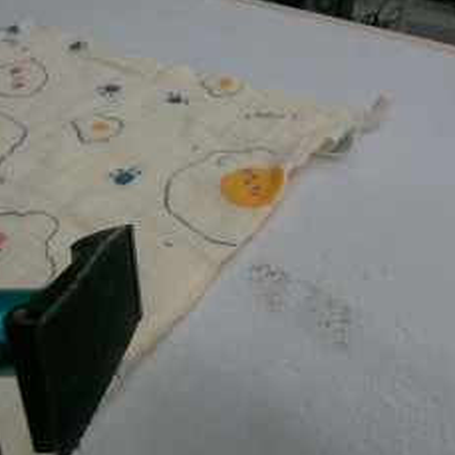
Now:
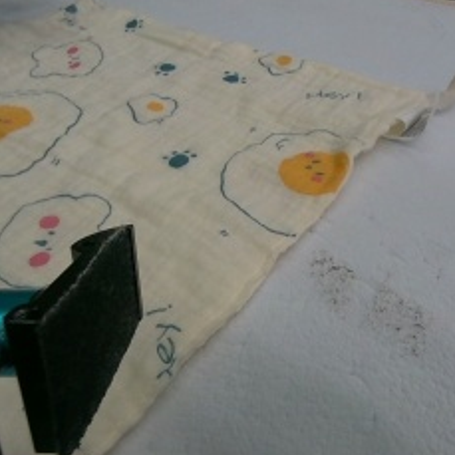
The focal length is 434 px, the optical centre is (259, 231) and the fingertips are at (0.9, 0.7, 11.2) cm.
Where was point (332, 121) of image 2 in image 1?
[268, 139]
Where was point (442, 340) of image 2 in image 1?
[366, 333]
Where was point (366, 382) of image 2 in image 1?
[300, 373]
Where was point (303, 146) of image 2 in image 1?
[242, 162]
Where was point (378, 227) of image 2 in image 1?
[310, 235]
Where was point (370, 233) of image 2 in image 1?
[303, 241]
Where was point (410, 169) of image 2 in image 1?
[339, 183]
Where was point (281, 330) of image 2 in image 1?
[222, 331]
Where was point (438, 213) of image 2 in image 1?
[363, 221]
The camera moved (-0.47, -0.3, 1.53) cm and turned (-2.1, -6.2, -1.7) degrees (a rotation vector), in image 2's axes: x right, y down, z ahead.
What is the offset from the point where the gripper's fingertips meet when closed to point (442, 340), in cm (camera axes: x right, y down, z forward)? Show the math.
In image 1: (366, 333)
Lens distortion: small
Without the rotation = (366, 333) rotated by (2.1, 6.2, 1.7) degrees = (413, 323)
Parallax in x = 413 - 442 = -29 px
Pixels from centre = 413 - 259 = 154 px
Depth = (focal length * move right - pixels from centre * move ahead) / parallax = (434 * (-0.47) - 154 * 1.53) / (-29) = (-203.98 - 235.62) / (-29) = -439.6 / (-29) = 15.2 cm
Right of the camera = (x - centre x) * depth / focal length = (442 - 259) * 15.2 / 434 = 6.4 cm
Down from the camera = (y - centre y) * depth / focal length = (340 - 231) * 15.2 / 434 = 3.8 cm
Offset = (right, down, depth) - fingertips = (6.4, 3.8, 15.2) - (0.9, 0.7, 11.2) = (5.5, 3.1, 4.0) cm
Would closing now pinch that exact spot? no
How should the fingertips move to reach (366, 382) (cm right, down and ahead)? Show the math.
In image 1: (300, 373)
Lens distortion: small
Without the rotation = (300, 373) rotated by (2.1, 6.2, 1.7) degrees = (343, 359)
Parallax in x = 343 - 366 = -23 px
Pixels from centre = 343 - 259 = 84 px
Depth = (focal length * move right - pixels from centre * move ahead) / parallax = (434 * (-0.47) - 84 * 1.53) / (-23) = (-203.98 - 128.52) / (-23) = -332.5 / (-23) = 14.5 cm
Right of the camera = (x - centre x) * depth / focal length = (366 - 259) * 14.5 / 434 = 3.6 cm
Down from the camera = (y - centre y) * depth / focal length = (382 - 231) * 14.5 / 434 = 5.0 cm
Offset = (right, down, depth) - fingertips = (3.6, 5.0, 14.5) - (0.9, 0.7, 11.2) = (2.7, 4.3, 3.3) cm
Would closing now pinch that exact spot? no
